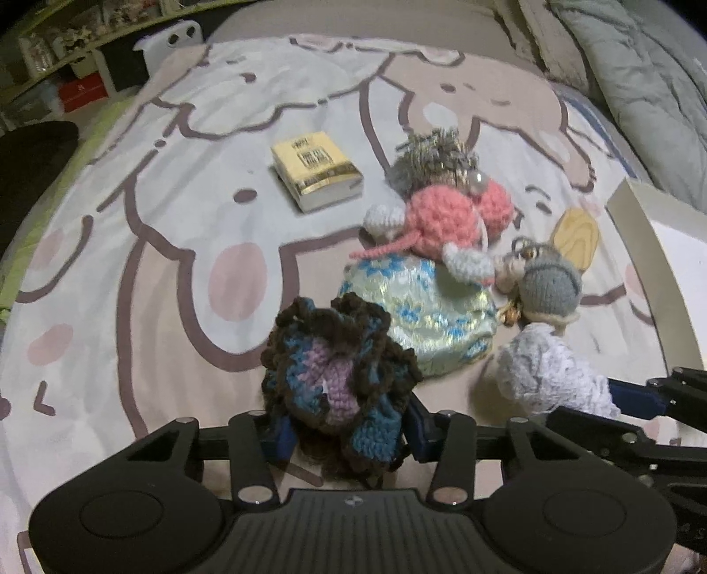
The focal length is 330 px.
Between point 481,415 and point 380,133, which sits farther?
point 380,133

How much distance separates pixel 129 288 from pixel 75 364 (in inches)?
2.71

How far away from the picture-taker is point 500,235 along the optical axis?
257mm

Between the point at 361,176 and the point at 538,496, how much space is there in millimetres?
245

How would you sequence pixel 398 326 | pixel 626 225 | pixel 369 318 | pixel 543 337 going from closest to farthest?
pixel 369 318 < pixel 543 337 < pixel 398 326 < pixel 626 225

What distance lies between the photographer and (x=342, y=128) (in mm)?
300

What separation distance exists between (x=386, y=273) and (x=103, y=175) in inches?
12.25

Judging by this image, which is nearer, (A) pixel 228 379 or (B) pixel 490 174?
(A) pixel 228 379

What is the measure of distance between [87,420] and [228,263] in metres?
0.149

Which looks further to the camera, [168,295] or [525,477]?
[168,295]

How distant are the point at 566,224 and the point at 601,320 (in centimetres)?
9.5

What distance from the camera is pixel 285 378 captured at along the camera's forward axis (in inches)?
4.81

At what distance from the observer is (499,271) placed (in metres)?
0.229

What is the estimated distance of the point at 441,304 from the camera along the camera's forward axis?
19.4 centimetres

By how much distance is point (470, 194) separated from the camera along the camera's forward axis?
0.696ft

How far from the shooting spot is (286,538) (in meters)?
0.048

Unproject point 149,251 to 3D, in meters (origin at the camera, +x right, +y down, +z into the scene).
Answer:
(-0.153, -0.053, 0.211)

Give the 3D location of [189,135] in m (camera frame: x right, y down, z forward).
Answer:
(-0.174, -0.199, 0.279)

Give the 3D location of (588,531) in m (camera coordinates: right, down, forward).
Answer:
(0.043, 0.039, 0.039)

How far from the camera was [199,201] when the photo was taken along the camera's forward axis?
24.0 centimetres

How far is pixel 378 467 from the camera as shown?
0.389 ft

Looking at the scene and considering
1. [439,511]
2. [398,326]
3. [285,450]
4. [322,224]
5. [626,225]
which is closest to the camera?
[439,511]
